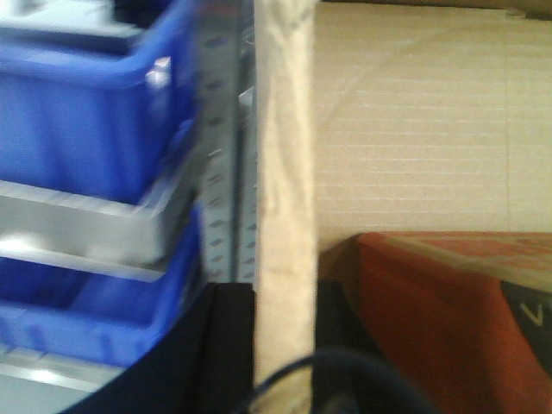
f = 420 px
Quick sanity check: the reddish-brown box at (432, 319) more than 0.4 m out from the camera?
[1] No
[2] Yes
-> 1
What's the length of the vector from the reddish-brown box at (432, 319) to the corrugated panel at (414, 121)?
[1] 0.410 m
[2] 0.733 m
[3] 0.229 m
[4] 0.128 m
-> 4
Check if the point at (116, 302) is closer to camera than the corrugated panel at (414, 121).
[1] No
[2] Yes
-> 1
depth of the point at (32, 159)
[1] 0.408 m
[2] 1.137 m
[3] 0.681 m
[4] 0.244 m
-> 1
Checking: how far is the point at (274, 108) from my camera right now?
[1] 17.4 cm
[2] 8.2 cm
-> 2
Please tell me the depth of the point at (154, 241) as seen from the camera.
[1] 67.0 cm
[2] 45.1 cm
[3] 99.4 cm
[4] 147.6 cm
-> 2
